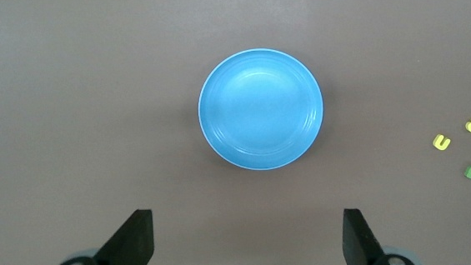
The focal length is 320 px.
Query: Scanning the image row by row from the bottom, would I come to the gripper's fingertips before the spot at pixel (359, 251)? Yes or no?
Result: No.
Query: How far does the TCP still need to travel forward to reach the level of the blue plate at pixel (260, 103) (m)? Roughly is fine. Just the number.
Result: 0.37
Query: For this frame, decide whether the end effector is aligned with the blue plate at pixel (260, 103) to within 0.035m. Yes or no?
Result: Yes.
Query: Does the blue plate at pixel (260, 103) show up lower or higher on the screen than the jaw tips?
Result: Higher.
